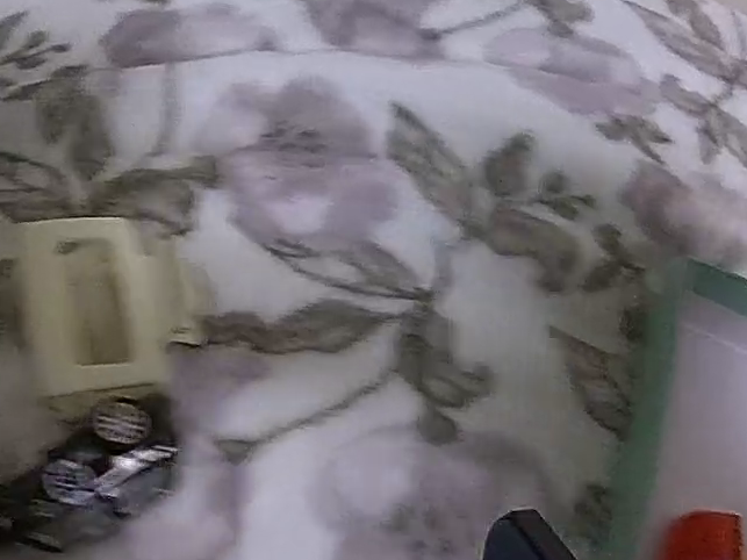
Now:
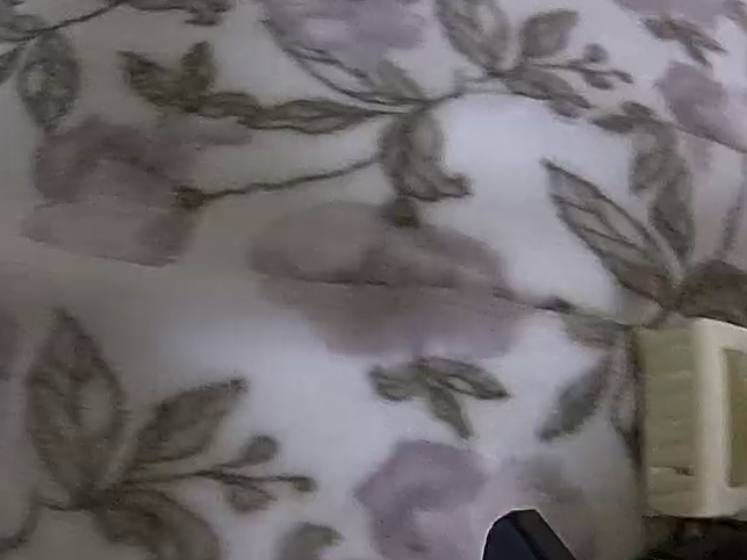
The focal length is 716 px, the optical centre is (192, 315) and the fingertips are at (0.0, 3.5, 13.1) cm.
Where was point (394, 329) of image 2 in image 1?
out of view
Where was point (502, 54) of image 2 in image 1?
out of view
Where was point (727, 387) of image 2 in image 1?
[70, 273]
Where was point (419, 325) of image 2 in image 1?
out of view
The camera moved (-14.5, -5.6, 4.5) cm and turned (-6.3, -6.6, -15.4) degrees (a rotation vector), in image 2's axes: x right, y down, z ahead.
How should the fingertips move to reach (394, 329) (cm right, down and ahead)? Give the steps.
In image 1: out of view, so can't triangulate
Estimated depth ~ 18.2 cm
Right of the camera ~ 5.3 cm
Down from the camera ~ 0.4 cm
Offset = (right, down, depth) - fingertips = (5.3, 0.4, 18.2) - (0.0, 3.5, 13.1) = (5.3, -3.1, 5.1) cm
Is that point where the fingertips would close? no
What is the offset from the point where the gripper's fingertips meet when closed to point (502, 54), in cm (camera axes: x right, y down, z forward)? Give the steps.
In image 1: out of view, so can't triangulate
Estimated depth ~ 21.9 cm
Right of the camera ~ 10.7 cm
Down from the camera ~ -9.1 cm
Offset = (right, down, depth) - fingertips = (10.7, -9.1, 21.9) - (0.0, 3.5, 13.1) = (10.7, -12.6, 8.8) cm
Is that point where the fingertips would close? no
